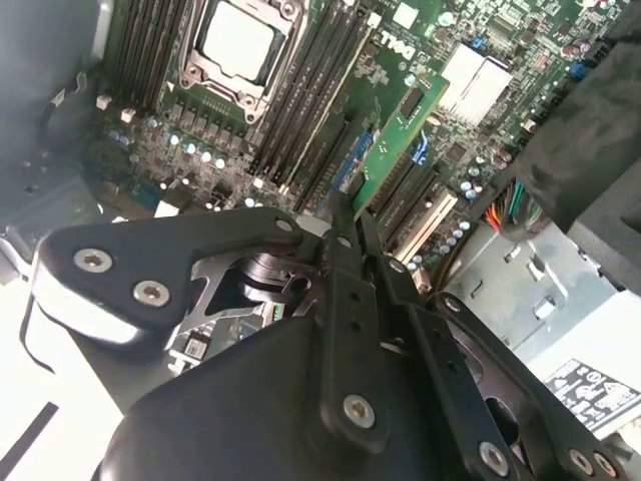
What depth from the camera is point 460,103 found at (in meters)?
0.28

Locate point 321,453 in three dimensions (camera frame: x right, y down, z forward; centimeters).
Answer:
(0.0, 3.4, 6.3)

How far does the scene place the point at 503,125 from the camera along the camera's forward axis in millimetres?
298

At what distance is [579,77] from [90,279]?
322mm

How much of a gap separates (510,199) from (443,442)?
0.842 ft

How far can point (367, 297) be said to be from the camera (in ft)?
0.32

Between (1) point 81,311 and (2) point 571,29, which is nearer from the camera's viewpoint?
(1) point 81,311

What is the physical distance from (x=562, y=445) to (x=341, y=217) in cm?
8.9

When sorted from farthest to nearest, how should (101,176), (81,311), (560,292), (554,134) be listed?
(101,176) → (554,134) → (560,292) → (81,311)

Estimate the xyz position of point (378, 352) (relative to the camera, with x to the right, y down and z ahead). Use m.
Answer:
(0.012, 0.023, 0.081)

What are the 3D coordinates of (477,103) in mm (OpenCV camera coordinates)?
(113, -95, 281)

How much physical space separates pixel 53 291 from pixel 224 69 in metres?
0.26

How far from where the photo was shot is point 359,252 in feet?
0.41

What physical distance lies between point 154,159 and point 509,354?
0.32 metres

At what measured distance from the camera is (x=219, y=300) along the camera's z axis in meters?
0.11

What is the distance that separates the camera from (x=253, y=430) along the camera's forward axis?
62 mm

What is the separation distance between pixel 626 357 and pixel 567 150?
12.0 cm

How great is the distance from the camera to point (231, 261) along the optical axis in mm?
102

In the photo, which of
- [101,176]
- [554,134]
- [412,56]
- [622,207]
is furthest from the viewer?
[101,176]

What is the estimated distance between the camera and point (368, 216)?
15.9 cm

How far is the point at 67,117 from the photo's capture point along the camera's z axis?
29.9 centimetres

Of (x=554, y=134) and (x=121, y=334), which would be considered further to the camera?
(x=554, y=134)

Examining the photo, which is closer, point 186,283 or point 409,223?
point 186,283
